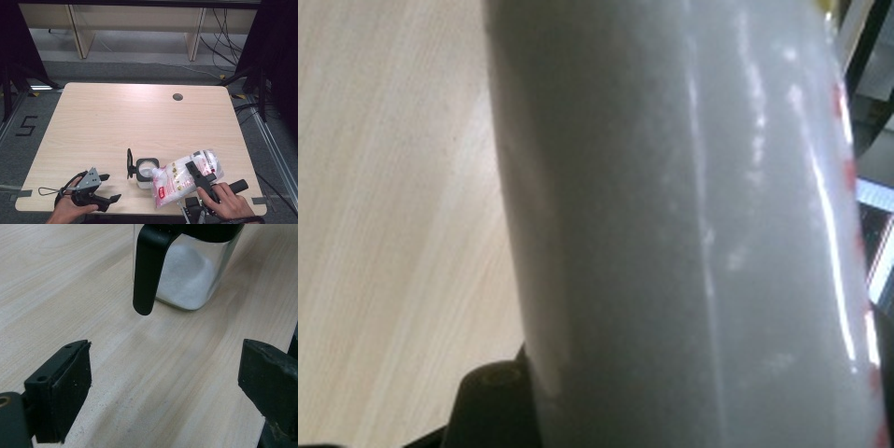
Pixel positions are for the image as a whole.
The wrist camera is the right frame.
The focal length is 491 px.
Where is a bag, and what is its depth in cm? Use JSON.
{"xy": [683, 251], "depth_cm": 5.6}
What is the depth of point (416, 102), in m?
0.212
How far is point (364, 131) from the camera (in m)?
0.193
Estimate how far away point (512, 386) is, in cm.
7.5
